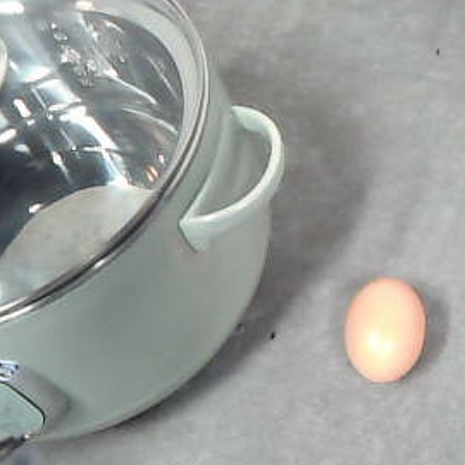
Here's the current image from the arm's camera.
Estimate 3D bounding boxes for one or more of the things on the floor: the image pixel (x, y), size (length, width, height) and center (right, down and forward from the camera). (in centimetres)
brown egg: [384, 324], [5.2, 4.0, 3.6], [8.2, 5.6, 40.2] cm

